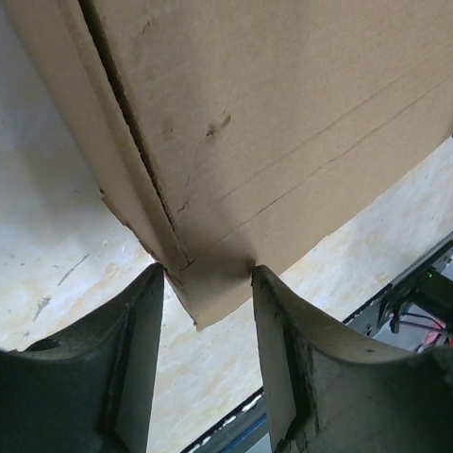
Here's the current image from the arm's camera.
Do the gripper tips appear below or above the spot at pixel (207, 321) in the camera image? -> Above.
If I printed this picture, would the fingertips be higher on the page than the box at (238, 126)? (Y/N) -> N.
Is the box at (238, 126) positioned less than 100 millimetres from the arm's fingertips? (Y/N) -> Y.
